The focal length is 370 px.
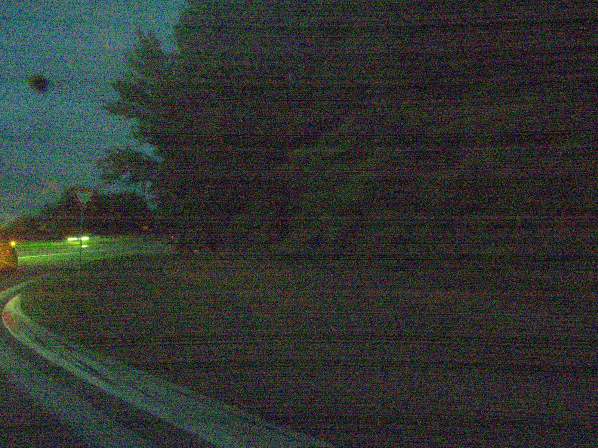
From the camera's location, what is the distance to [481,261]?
6.12m

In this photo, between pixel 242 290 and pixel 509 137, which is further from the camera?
pixel 242 290

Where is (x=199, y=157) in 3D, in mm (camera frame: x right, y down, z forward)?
(-3363, -2157, 12696)

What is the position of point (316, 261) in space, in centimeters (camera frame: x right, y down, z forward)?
(50, 100, 1008)

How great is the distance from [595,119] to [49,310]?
931 centimetres

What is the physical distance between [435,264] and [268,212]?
619 centimetres

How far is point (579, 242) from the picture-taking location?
5.33 meters

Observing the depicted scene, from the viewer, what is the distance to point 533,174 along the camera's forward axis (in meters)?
5.67

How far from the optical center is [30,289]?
35.0ft

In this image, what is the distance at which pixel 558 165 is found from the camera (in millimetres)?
4831

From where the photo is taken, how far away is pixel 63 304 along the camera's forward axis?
7.58 meters

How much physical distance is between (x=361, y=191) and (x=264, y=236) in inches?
198

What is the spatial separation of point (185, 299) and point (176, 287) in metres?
1.71

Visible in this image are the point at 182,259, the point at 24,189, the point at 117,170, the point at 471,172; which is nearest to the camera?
the point at 471,172

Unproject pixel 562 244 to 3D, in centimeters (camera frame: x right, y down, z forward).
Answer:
(422, 32, 567)

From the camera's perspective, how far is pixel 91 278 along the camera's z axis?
1228cm

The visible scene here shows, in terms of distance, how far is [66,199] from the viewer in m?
79.3

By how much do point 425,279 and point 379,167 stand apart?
2.31 m

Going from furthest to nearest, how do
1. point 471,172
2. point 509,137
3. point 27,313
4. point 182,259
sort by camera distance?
1. point 182,259
2. point 27,313
3. point 471,172
4. point 509,137

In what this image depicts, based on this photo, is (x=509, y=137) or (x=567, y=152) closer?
(x=567, y=152)

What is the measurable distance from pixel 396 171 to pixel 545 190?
2.58 m

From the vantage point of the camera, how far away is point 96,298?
841cm
